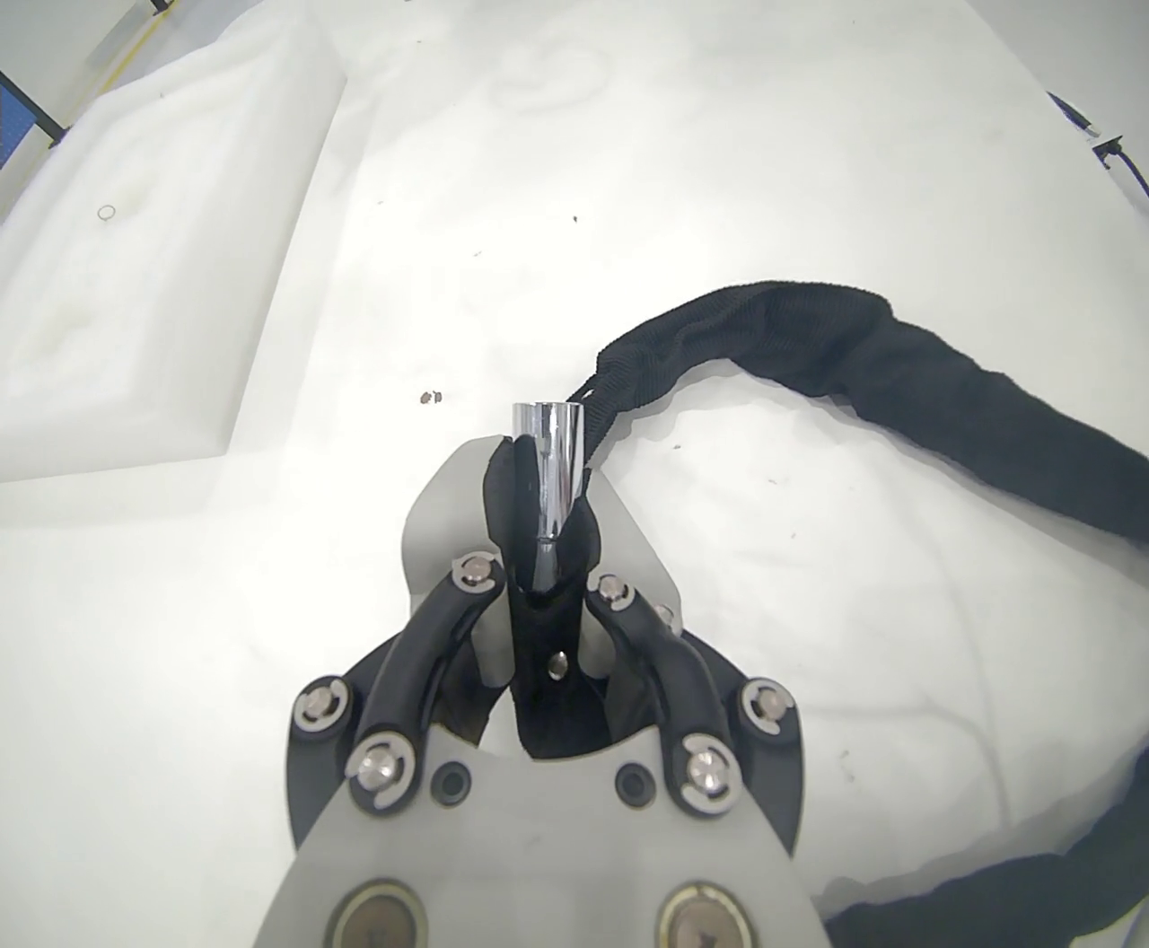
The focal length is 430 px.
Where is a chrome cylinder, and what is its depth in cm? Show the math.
Location: (548, 429)
Endpoints: (548, 402), (548, 591)
Span in pixels = 591 − 402 = 189 px
True span ≈ 4.6 cm
Depth = focal length × true span / span in pixels = 430 × 4.6 / 189 = 10.5 cm
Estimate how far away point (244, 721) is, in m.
0.137
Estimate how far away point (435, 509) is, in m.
0.095
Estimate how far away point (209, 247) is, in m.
0.178
